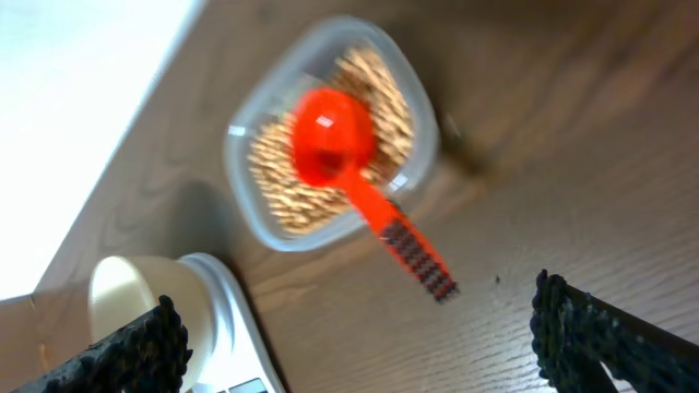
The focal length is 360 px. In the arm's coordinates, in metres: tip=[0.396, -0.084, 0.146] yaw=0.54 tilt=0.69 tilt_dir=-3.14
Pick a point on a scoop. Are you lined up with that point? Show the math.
Scoop: at (333, 141)
Spot straight below the gripper: (499, 227)
Gap right in the picture ≈ -0.097 m
Gap up in the picture ≈ 0.057 m
Picture right, in the arm's axes = (cos(yaw), sin(yaw)) = (cos(0.54), sin(0.54)) = (0.858, 0.514)
Picture up, in the arm's axes = (-sin(yaw), cos(yaw)) = (-0.514, 0.858)
Move = gap right × picture right + gap up × picture up = -0.097 × (0.858, 0.514) + 0.057 × (-0.514, 0.858) = (-0.113, -0.001) m
Target = tip + move = (0.396, -0.084) + (-0.113, -0.001) = (0.283, -0.085) m
Length of the move = √((-0.113)² + (-0.001)²) = 0.113 m
Lined up (within 0.02 m)? 0.113 ≥ 0.02, so no
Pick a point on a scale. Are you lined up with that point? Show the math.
Scale: at (238, 371)
Spot straight below the gripper: (499, 227)
Gap right in the picture ≈ -0.253 m
Gap up in the picture ≈ -0.184 m
Picture right, in the arm's axes = (cos(yaw), sin(yaw)) = (cos(0.54), sin(0.54)) = (0.858, 0.514)
Picture up, in the arm's axes = (-sin(yaw), cos(yaw)) = (-0.514, 0.858)
Move = gap right × picture right + gap up × picture up = -0.253 × (0.858, 0.514) + (-0.184) × (-0.514, 0.858) = (-0.122, -0.288) m
Target = tip + move = (0.396, -0.084) + (-0.122, -0.288) = (0.274, -0.372) m
Length of the move = √((-0.122)² + (-0.288)²) = 0.313 m
Lined up (within 0.02 m)? 0.313 ≥ 0.02, so no
